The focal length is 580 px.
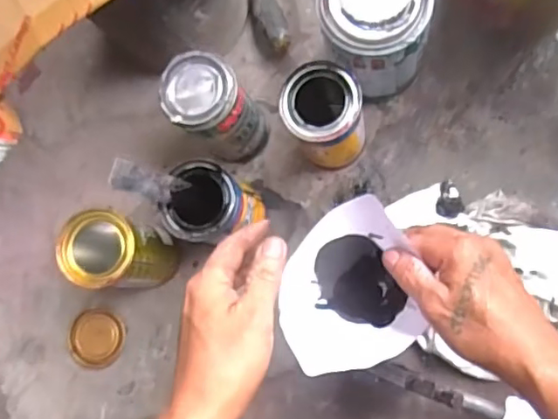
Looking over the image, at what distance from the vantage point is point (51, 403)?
0.666 metres

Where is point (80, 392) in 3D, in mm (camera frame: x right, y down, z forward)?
(-219, 205, 659)

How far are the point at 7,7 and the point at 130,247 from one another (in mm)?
221

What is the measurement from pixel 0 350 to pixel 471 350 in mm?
547

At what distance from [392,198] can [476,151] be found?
4.09 inches

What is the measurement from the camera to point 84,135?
710 mm

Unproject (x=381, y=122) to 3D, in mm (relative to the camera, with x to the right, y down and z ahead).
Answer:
(114, -95, 634)

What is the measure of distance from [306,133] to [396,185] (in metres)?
0.148

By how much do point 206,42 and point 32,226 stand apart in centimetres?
30.2

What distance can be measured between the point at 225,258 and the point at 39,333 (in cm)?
36.7

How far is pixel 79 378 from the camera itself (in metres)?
0.661

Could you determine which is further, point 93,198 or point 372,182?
point 93,198

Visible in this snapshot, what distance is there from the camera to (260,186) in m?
0.658

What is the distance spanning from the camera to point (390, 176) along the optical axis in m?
0.628

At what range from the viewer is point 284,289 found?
454mm

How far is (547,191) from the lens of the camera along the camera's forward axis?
588 millimetres

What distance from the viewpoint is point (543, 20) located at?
591mm

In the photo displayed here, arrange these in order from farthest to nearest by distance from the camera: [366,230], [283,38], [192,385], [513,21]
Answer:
[283,38]
[513,21]
[366,230]
[192,385]

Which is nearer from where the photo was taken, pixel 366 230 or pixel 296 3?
pixel 366 230

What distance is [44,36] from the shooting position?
0.487 m

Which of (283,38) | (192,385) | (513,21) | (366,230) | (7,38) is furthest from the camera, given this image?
(283,38)

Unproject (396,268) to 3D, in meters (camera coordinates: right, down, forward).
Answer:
(0.089, 0.044, 0.423)

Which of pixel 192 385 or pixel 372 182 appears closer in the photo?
pixel 192 385
